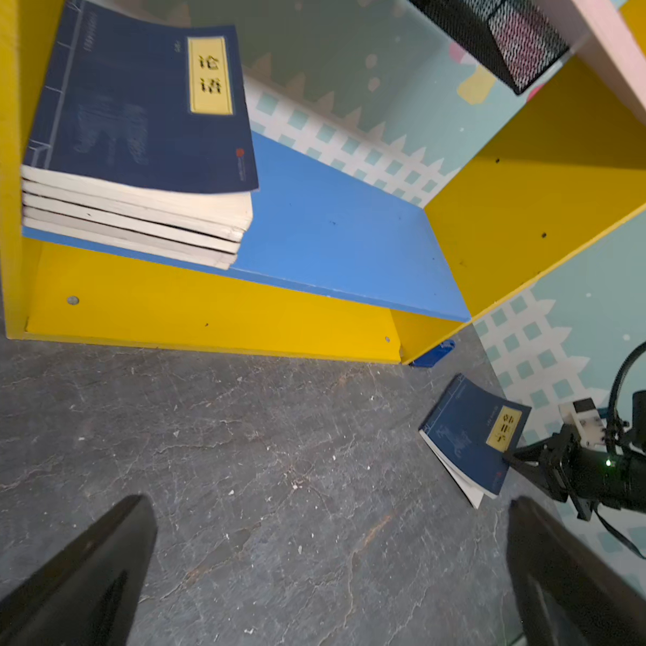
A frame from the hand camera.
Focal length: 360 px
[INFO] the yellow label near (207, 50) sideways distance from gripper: 98 millimeters left
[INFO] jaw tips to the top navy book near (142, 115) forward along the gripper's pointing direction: 215 millimeters
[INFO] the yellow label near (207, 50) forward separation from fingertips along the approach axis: 299 millimeters
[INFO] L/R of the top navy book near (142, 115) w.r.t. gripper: Left
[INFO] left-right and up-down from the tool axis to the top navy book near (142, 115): 125 millimeters left, 90 millimeters up
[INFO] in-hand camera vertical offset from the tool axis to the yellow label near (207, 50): 136 millimeters up
